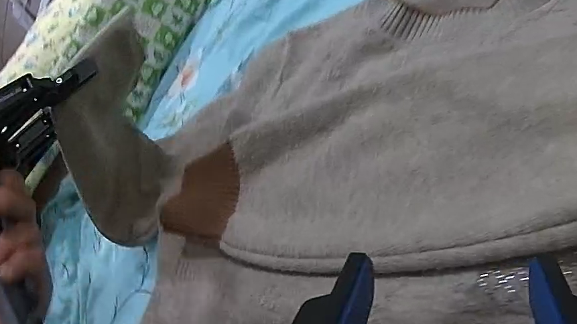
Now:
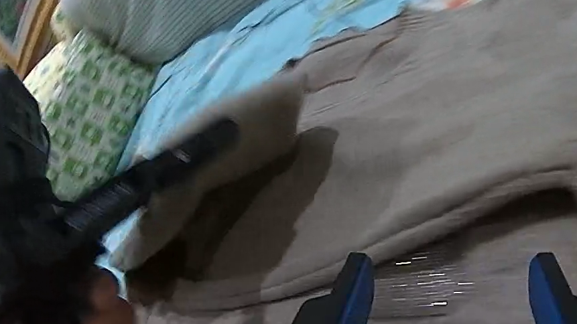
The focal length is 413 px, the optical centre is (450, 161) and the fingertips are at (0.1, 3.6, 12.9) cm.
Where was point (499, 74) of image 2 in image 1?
out of view
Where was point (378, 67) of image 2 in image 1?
[523, 0]
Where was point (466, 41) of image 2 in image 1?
out of view
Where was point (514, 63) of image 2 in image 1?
out of view
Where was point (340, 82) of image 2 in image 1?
[472, 9]
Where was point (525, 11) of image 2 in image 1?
out of view
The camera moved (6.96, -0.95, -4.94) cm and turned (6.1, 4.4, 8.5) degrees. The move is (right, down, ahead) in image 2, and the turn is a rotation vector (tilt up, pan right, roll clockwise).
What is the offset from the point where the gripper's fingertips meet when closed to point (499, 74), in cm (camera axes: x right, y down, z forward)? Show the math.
Same point in image 1: out of view, so can't triangulate
Depth ≈ 22.3 cm
Right of the camera = (x − centre x) × depth ÷ focal length = (499 − 450) × 22.3 ÷ 413 = 2.6 cm
Down from the camera = (y − centre y) × depth ÷ focal length = (74 − 161) × 22.3 ÷ 413 = -4.7 cm
Offset = (right, down, depth) − fingertips = (2.6, -4.7, 22.3) − (0.1, 3.6, 12.9) = (2.5, -8.3, 9.4) cm
Between the fingers? no
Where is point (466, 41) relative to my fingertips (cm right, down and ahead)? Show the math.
Same point in image 1: out of view, so can't triangulate
Depth ≈ 26.1 cm
Right of the camera ≈ 1.0 cm
Down from the camera ≈ -7.8 cm
Offset = (right, down, depth) − fingertips = (1.0, -7.8, 26.1) − (0.1, 3.6, 12.9) = (0.9, -11.4, 13.2) cm
Between the fingers? no
